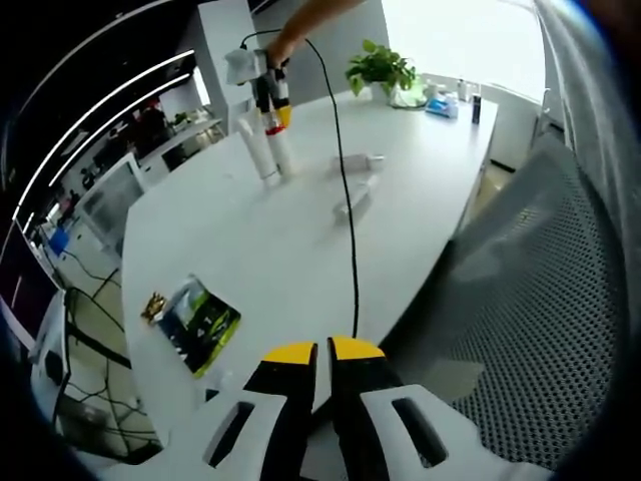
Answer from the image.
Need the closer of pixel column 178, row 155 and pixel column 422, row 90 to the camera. pixel column 422, row 90
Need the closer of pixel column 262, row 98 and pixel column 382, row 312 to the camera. pixel column 382, row 312
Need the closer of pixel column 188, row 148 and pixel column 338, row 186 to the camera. pixel column 338, row 186
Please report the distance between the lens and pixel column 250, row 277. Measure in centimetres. 30
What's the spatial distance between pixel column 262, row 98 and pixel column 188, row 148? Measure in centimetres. 433
